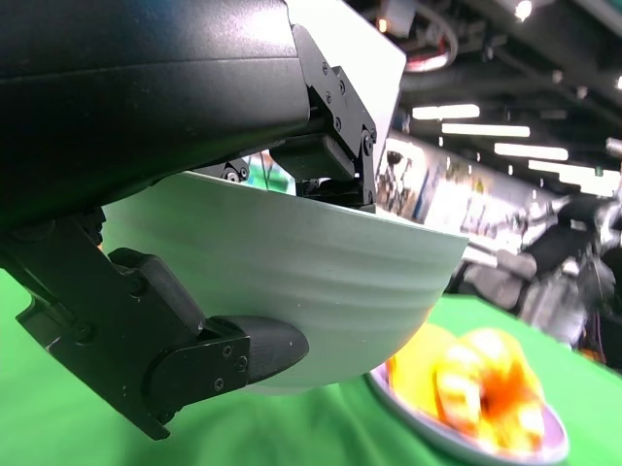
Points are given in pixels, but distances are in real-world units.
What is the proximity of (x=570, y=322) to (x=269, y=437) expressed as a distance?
2816mm

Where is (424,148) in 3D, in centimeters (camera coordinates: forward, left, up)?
(617.5, -172.4, 139.9)

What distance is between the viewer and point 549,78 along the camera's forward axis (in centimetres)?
466.5

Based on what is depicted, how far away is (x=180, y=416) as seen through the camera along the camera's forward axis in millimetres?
275

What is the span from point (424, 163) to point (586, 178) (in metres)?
2.44

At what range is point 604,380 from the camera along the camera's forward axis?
0.61 m

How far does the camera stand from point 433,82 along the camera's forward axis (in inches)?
224.50

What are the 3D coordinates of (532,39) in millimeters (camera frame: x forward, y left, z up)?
(4147, -2362, 2153)

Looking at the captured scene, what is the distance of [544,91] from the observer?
5.07 metres

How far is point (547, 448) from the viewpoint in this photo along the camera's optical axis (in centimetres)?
32.8

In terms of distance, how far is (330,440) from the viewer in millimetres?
299

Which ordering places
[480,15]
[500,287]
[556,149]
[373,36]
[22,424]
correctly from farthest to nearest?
1. [556,149]
2. [480,15]
3. [373,36]
4. [500,287]
5. [22,424]

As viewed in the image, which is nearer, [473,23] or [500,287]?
[500,287]

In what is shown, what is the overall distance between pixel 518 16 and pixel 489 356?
4.82 meters

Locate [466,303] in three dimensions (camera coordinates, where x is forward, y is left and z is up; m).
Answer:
(0.840, -0.329, -0.153)

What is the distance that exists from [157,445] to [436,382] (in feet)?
0.80

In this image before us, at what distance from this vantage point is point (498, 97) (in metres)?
5.67

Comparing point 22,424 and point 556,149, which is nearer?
point 22,424

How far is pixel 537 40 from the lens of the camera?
413.4 centimetres

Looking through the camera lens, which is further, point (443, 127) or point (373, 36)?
point (443, 127)

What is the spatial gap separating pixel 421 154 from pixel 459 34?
6.555ft

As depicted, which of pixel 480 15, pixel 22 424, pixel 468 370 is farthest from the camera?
pixel 480 15

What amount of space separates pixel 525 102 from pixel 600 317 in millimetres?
3999
